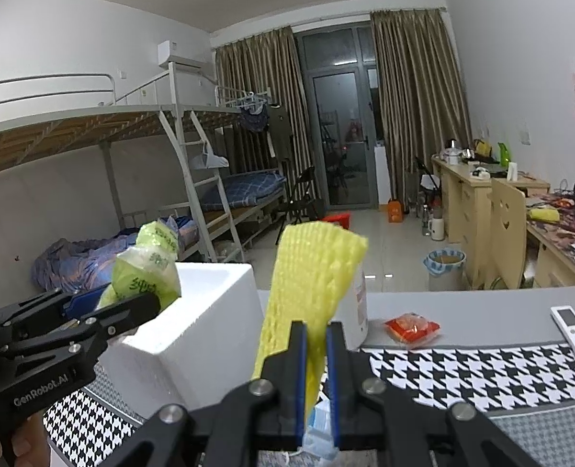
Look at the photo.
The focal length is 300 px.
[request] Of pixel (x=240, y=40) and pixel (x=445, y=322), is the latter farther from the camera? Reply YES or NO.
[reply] NO
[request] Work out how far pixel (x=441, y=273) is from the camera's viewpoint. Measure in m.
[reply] ~1.520 m
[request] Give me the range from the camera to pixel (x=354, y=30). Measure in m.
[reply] ~3.183 m
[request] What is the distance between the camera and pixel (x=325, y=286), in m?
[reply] ~0.121 m
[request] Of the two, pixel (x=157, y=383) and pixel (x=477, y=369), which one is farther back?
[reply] Pixel (x=477, y=369)
